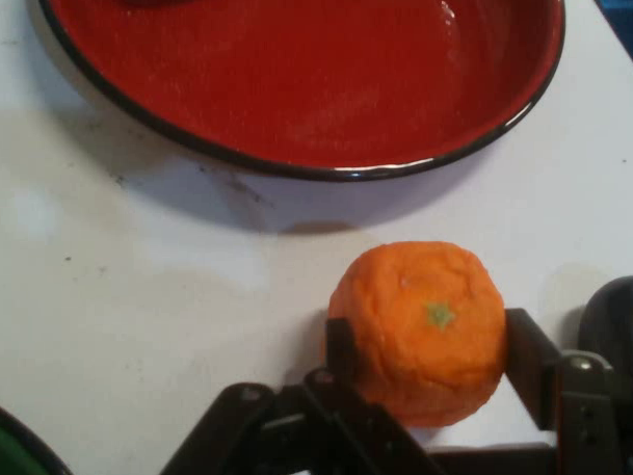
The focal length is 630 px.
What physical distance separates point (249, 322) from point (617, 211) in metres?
0.181

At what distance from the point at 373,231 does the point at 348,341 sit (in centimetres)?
10.5

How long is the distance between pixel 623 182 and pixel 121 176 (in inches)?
9.12

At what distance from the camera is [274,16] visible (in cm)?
30.9

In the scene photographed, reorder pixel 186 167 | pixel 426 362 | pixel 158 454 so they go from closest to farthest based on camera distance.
pixel 426 362 → pixel 158 454 → pixel 186 167

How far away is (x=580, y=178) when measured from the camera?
30.1 centimetres

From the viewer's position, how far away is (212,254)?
251 millimetres

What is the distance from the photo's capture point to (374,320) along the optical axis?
16.9 centimetres

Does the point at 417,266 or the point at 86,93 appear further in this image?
the point at 86,93

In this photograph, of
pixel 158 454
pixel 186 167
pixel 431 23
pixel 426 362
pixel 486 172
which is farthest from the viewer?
pixel 431 23

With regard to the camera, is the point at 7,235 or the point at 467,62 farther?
the point at 467,62

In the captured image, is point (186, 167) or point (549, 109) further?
point (549, 109)

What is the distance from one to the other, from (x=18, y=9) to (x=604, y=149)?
28.4 cm

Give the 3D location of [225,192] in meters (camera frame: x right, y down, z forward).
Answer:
(-0.039, -0.019, 0.264)

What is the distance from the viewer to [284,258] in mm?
256

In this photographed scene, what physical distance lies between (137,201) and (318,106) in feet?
0.304

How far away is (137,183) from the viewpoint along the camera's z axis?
0.259m

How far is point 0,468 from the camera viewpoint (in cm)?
18.7

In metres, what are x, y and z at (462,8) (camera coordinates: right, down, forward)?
(0.075, -0.118, 0.329)

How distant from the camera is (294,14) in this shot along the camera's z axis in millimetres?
312

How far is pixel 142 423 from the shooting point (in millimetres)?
219

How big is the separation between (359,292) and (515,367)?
4.6 cm

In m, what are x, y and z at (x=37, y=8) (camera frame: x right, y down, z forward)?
(-0.127, -0.105, 0.290)
